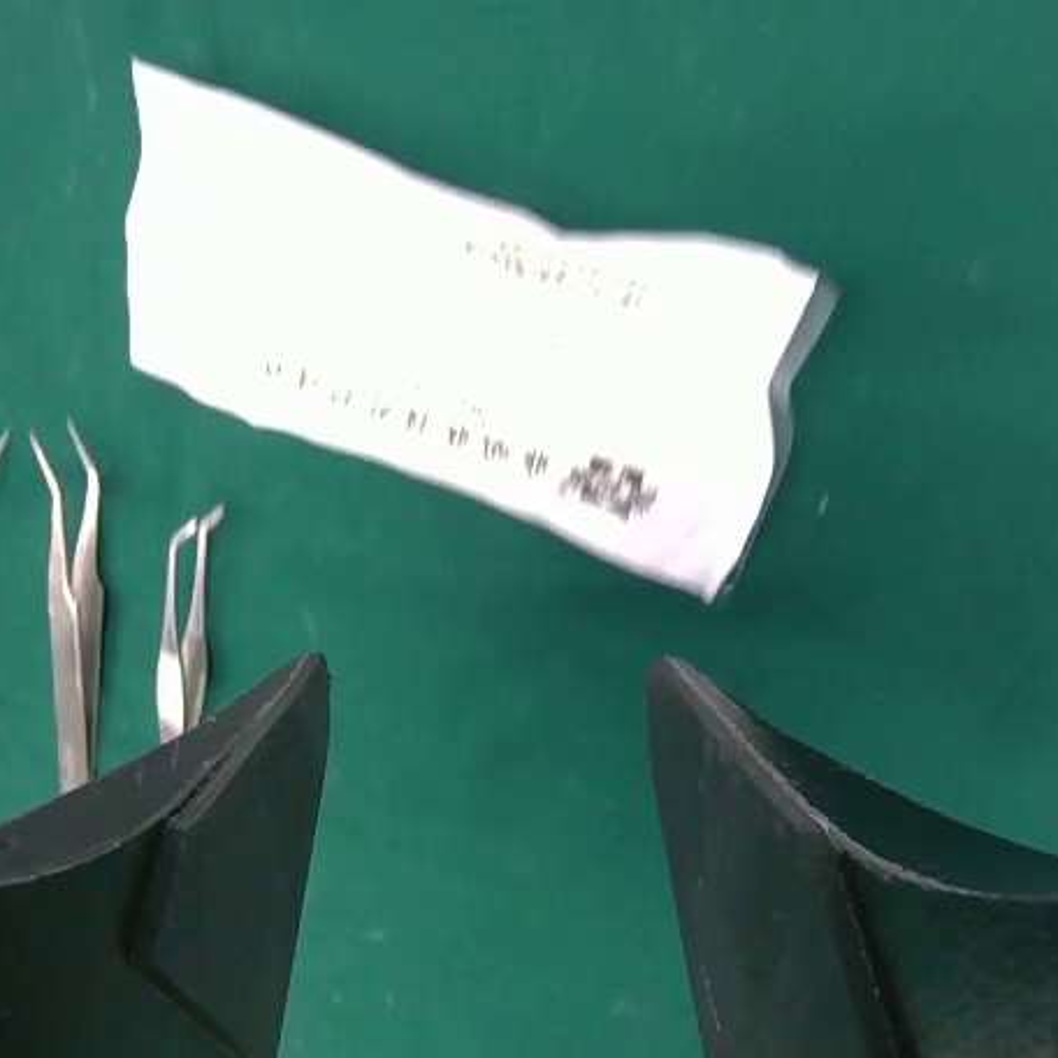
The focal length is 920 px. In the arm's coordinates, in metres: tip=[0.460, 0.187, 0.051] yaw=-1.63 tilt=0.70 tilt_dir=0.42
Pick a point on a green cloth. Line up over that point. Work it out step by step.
Green cloth: pixel (994, 168)
Spot straight below the gripper: (547, 620)
Offset right in the image ≈ 0.067 m
Offset up in the image ≈ 0.078 m
Image right, in the arm's axes = (cos(yaw), sin(yaw)) = (cos(-1.63), sin(-1.63)) = (-0.059, -0.998)
Image up, in the arm's axes = (-sin(yaw), cos(yaw)) = (0.998, -0.059)
Move = offset right × image right + offset up × image up = 0.067 × (-0.059, -0.998) + 0.078 × (0.998, -0.059) = (0.074, -0.071) m
Goal = tip + move = (0.460, 0.187) + (0.074, -0.071) = (0.534, 0.116) m
Length of the move = √(0.074² + (-0.071)²) = 0.103 m
Already lined up (within 0.02 m)? 0.103 ≥ 0.02, so no
